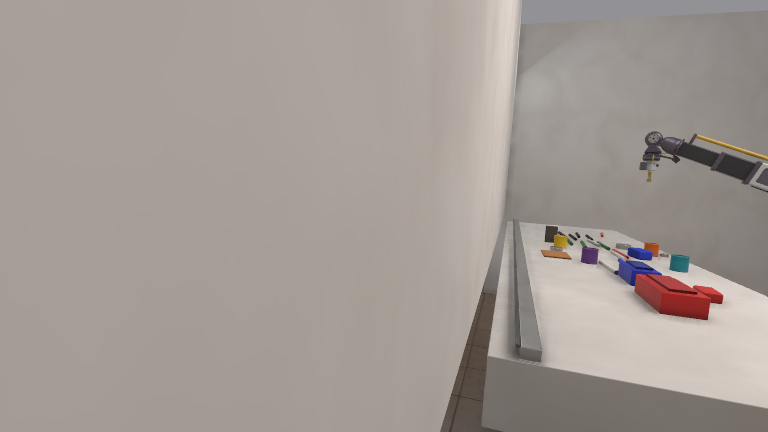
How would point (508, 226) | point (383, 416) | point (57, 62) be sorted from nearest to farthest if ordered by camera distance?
point (57, 62) < point (383, 416) < point (508, 226)

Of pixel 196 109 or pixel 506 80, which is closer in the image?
pixel 196 109

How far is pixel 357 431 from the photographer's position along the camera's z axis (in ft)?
0.577

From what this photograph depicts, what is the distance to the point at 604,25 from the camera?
3.713m

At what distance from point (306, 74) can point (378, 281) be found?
106 mm

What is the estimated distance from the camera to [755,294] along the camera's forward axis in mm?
1250

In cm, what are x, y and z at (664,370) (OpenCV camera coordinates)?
(47.2, 26.0, 66.6)

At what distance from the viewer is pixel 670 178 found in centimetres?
363.7

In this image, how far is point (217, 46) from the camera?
0.076 meters

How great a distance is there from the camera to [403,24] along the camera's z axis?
0.619 feet

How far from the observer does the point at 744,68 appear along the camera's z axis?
3413mm

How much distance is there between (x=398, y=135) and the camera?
7.74 inches

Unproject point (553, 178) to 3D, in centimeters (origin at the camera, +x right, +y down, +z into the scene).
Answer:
(168.7, -37.3, 394.1)

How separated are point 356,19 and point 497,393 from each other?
69.1 centimetres

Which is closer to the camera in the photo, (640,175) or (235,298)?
(235,298)

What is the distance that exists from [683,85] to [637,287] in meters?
3.380

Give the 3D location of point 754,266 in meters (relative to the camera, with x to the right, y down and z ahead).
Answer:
(3.265, 0.445, 3.489)

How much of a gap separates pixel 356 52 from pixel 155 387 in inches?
4.55

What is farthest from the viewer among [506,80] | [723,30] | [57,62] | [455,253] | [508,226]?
[723,30]

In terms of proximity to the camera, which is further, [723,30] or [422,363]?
[723,30]

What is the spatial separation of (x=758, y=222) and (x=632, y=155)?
1.157 meters

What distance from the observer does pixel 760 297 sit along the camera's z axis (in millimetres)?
1215

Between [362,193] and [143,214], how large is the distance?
0.098 m
